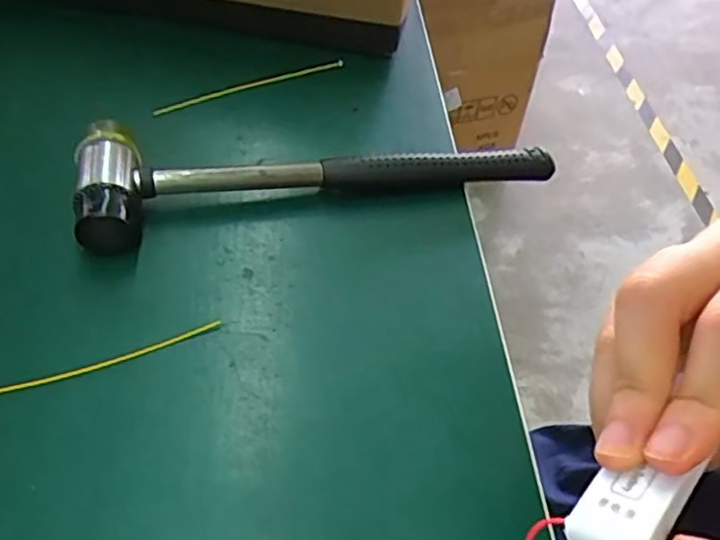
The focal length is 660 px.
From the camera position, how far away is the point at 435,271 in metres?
0.327

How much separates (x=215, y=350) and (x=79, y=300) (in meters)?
0.069

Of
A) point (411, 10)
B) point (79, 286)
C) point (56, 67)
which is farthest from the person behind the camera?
point (56, 67)

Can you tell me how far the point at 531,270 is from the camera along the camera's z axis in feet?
4.440

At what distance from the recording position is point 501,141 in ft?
4.836

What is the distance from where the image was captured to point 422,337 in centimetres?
30.1

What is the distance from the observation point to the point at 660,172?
1.629 metres

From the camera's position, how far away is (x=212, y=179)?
33.5cm

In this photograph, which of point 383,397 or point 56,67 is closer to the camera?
point 383,397

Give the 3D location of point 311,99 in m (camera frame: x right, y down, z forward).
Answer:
(-0.031, -0.108, 0.418)

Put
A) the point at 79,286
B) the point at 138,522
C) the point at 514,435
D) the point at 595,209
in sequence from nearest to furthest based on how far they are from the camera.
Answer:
the point at 138,522, the point at 514,435, the point at 79,286, the point at 595,209

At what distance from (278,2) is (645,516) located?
382 millimetres

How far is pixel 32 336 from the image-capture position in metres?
0.285

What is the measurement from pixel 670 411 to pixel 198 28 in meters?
0.403

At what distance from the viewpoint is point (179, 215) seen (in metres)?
0.350

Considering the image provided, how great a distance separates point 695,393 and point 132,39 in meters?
0.438

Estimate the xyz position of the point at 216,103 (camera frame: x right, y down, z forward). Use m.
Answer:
(-0.088, -0.103, 0.403)

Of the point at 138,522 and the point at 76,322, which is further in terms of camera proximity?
the point at 76,322

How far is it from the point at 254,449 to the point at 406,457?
60 mm

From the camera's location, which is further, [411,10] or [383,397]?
[411,10]

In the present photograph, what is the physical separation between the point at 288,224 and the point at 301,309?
0.191 ft

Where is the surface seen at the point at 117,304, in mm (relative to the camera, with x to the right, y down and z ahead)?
(-110, 16, 297)

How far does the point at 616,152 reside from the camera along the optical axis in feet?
5.462
